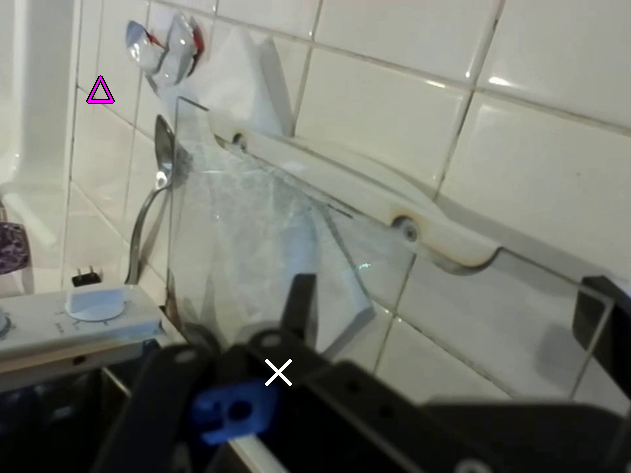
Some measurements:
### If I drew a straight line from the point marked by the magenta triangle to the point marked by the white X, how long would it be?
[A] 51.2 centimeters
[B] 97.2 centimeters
[A] 51.2 centimeters

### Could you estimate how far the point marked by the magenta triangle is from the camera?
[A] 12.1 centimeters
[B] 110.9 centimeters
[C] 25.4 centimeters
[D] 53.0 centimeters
[D] 53.0 centimeters

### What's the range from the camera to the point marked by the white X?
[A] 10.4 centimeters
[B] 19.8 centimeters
[A] 10.4 centimeters

